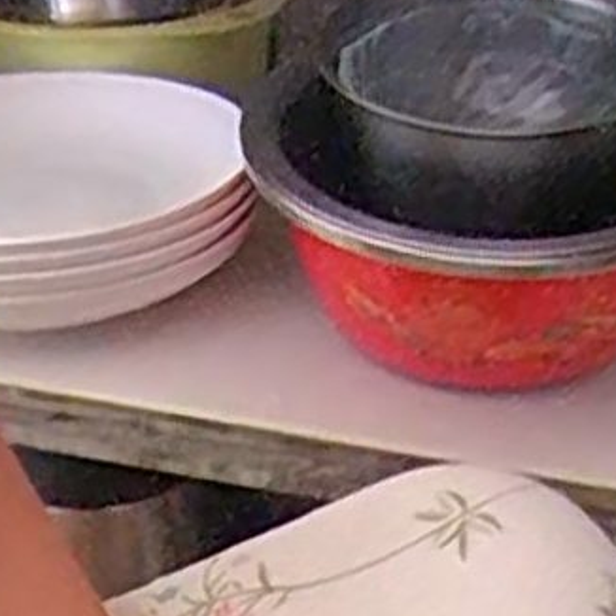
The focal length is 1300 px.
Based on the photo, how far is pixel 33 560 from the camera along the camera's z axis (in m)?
0.338

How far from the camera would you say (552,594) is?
35.5cm

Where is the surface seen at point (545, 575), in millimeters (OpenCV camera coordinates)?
(65, 73, 358)

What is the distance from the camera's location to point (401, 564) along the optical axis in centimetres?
36.5

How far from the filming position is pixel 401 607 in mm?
356

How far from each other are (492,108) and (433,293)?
0.352 feet

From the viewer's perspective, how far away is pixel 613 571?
36.5 cm

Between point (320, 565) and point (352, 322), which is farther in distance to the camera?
point (352, 322)

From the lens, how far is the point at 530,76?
1.711 feet

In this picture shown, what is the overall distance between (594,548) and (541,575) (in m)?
0.022

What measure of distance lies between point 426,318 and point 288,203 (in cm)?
6.5

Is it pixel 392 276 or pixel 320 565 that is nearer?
pixel 320 565

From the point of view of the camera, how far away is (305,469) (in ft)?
1.595

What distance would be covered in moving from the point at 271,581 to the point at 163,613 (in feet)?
0.107

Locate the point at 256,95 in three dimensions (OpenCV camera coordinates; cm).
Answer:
(-2.0, -8.3, 49.9)

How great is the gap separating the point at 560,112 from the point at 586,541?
0.646 feet

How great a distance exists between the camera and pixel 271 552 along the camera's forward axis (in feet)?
1.259

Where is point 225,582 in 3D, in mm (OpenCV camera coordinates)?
(-24, 79, 380)

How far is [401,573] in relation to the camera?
0.362 metres

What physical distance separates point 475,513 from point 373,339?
0.131 meters
